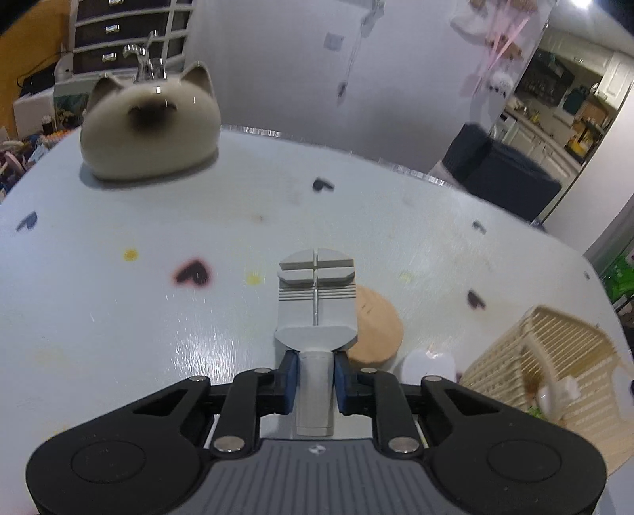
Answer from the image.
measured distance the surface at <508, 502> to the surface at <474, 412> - 4.4 cm
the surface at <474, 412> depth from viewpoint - 7.7 cm
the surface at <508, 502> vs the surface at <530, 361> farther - The surface at <530, 361>
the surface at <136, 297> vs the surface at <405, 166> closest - The surface at <136, 297>
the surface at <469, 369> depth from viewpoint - 21.2 cm
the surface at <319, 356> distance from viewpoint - 13.9 cm
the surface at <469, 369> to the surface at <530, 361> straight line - 6.6 cm
